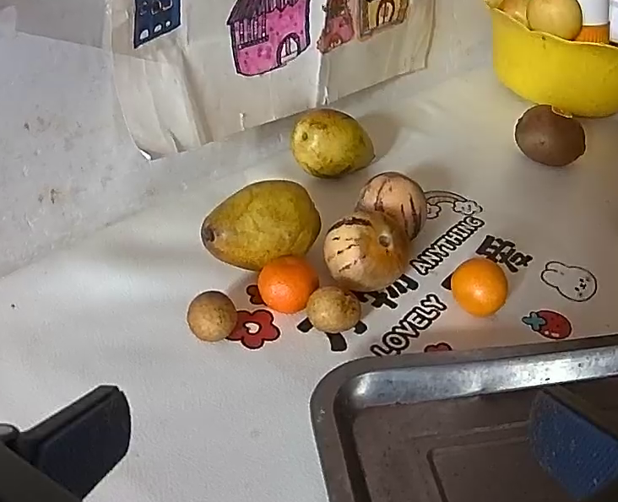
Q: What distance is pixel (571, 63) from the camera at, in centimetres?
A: about 55.9 centimetres
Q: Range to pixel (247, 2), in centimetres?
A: about 41.5 centimetres
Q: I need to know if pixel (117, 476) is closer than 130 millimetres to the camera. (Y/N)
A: N
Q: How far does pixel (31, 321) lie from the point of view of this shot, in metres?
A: about 0.330 metres
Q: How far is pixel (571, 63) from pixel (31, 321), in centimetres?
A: about 52.4 centimetres
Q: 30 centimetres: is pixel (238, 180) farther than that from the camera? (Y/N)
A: Y
